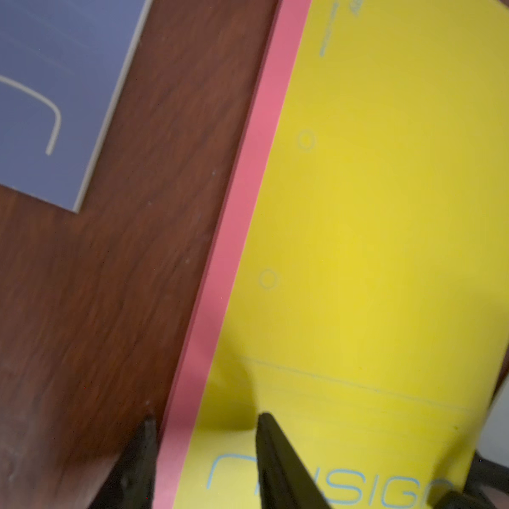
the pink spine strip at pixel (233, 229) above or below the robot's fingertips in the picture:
above
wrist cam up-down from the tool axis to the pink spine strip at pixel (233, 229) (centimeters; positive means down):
-5.2
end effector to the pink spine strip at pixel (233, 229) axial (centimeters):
3.0
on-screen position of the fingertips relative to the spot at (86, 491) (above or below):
above
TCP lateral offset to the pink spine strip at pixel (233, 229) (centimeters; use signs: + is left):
-0.7
